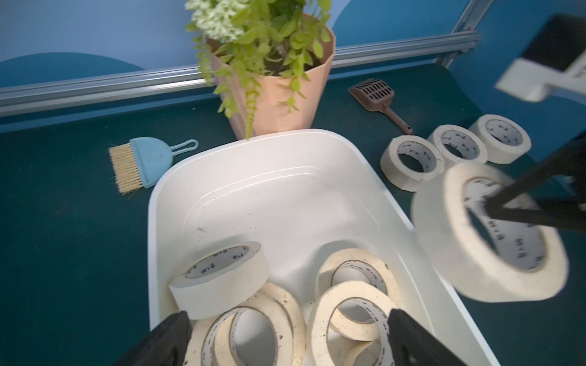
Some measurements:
- Can you see whether the surface at 321,143 or the surface at 222,296 is farther from the camera?
- the surface at 321,143
- Please tell me whether the surface at 188,261 or the surface at 374,343 is farther from the camera.
- the surface at 188,261
- How far is the surface at 291,333 from where the picture was taken?
- 22.5 cm
- From this vantage point, how far off is the surface at 298,76?
- 25.4 cm
- distance camera the surface at 426,272
- 26.8 cm
- How distant is the surface at 374,343 from the surface at 188,261?
- 27.5 cm
